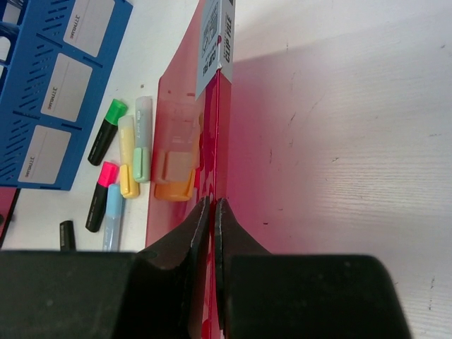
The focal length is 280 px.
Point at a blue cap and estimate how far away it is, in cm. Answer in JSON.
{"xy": [115, 200], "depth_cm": 38.0}
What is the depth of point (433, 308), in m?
0.206
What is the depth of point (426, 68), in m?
0.225
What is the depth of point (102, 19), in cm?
40.3
